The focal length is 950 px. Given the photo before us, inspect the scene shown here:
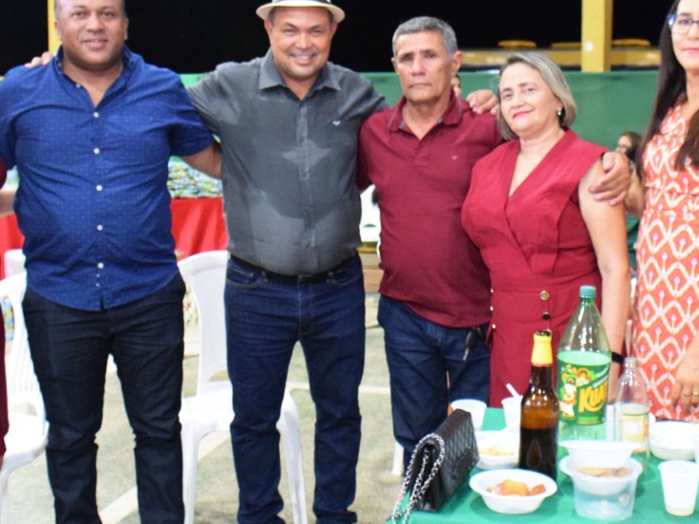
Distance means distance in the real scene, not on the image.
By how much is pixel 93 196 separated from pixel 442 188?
98 centimetres

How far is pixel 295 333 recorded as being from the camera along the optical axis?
2945 mm

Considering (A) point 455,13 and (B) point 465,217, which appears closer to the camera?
(B) point 465,217

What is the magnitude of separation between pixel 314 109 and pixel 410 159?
336 mm

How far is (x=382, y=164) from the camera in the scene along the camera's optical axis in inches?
112

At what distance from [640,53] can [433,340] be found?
287 inches

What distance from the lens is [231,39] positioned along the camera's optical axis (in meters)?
11.3

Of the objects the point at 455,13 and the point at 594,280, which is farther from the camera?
the point at 455,13

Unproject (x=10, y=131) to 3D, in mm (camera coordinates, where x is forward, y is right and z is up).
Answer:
(2704, -947, 365)

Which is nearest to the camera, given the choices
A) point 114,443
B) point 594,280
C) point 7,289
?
point 594,280

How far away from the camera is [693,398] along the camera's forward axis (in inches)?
82.8

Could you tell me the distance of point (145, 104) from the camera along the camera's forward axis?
274 centimetres

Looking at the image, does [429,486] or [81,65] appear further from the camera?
[81,65]

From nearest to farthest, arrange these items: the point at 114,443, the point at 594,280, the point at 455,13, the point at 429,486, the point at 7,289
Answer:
1. the point at 429,486
2. the point at 594,280
3. the point at 7,289
4. the point at 114,443
5. the point at 455,13

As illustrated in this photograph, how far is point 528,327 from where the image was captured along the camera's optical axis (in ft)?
8.10

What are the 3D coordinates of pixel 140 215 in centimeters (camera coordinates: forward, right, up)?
(270, -59, 13)

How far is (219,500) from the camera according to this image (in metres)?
3.72

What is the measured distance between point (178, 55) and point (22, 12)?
6.82 ft

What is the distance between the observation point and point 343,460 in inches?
121

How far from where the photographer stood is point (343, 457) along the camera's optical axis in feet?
10.1

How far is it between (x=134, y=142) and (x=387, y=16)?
8.40 metres

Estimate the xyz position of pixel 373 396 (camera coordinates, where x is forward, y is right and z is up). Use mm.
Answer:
(5154, 133, -735)

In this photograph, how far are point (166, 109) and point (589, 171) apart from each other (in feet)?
4.02
